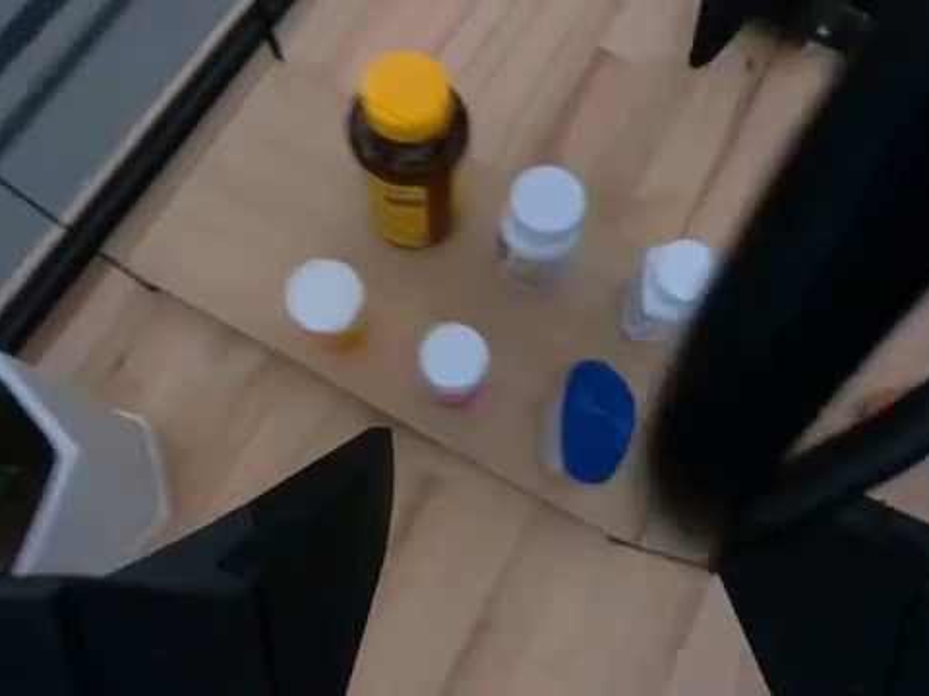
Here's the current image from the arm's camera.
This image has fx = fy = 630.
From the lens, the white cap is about 354mm away.
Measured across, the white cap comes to 38mm.
